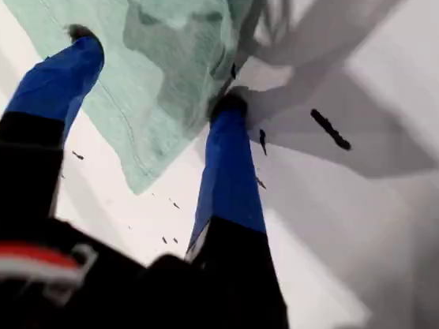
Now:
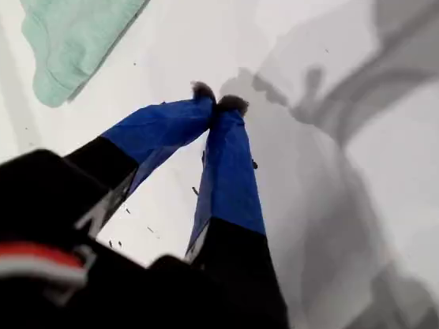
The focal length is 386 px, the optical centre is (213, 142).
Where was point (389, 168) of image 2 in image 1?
out of view
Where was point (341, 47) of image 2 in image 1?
out of view
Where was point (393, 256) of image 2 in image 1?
out of view
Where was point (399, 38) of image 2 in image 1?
out of view
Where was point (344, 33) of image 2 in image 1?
out of view
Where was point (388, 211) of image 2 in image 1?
out of view
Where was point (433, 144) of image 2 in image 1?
out of view
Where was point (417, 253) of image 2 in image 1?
out of view
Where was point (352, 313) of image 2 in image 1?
out of view
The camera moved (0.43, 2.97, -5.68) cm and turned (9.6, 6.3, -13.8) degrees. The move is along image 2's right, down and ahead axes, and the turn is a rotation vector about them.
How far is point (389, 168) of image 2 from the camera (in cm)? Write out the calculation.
Same point in image 1: out of view, so can't triangulate
Estimated depth ≈ 13.7 cm
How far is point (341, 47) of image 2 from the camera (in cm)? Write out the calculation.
Same point in image 1: out of view, so can't triangulate
Estimated depth ≈ 13.8 cm
